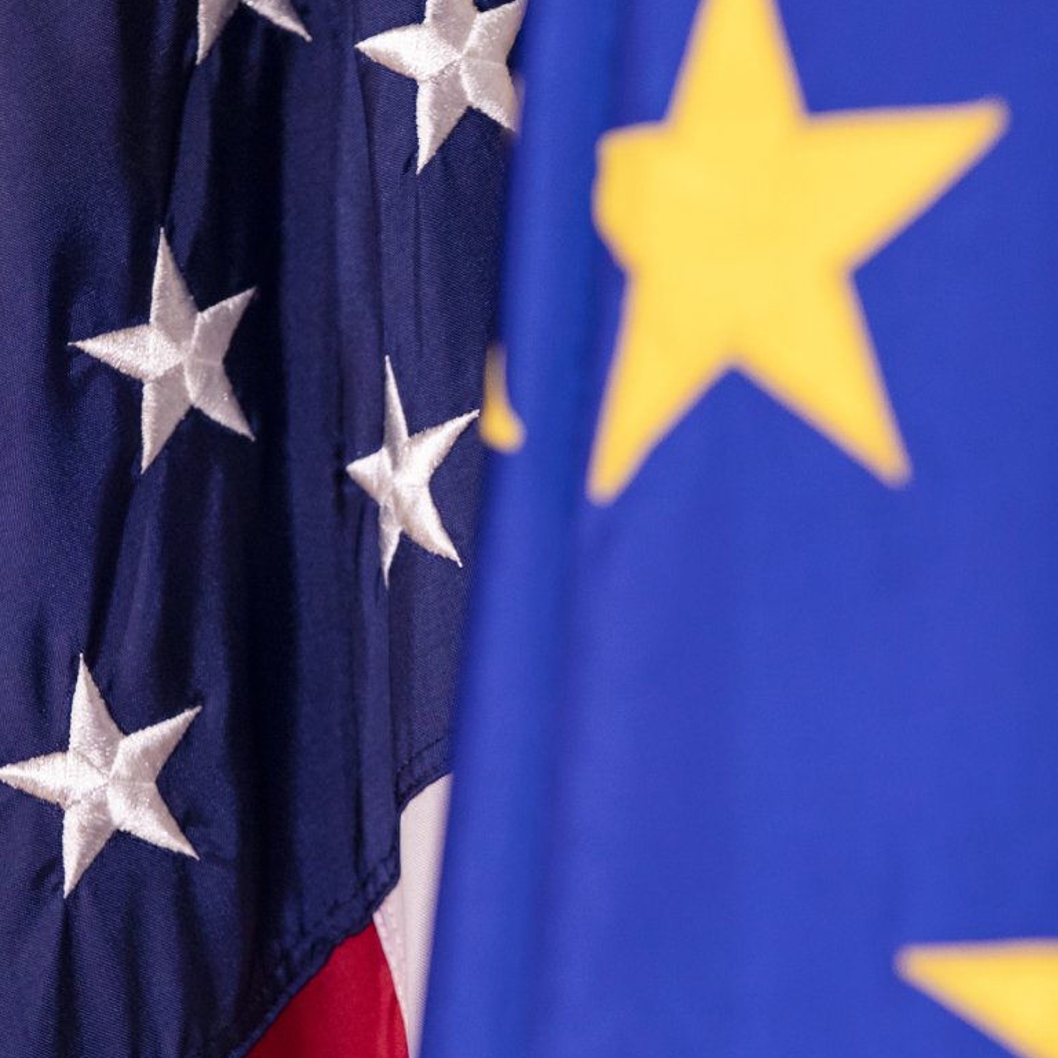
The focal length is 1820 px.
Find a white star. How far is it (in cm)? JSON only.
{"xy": [177, 357], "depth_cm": 49.3}
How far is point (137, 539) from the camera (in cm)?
48.9
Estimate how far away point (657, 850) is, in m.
0.32
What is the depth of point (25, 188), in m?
0.47
